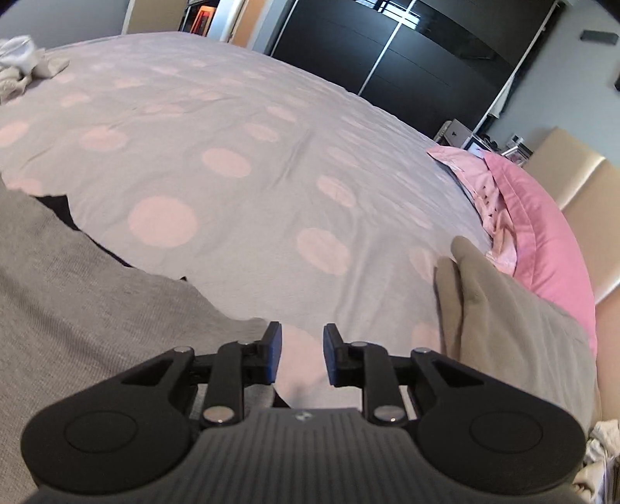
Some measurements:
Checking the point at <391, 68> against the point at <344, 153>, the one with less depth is the point at <344, 153>.
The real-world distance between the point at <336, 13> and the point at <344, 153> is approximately 161 cm.
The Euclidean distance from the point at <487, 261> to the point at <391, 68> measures 177 cm.
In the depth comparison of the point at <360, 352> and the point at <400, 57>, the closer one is the point at <360, 352>.
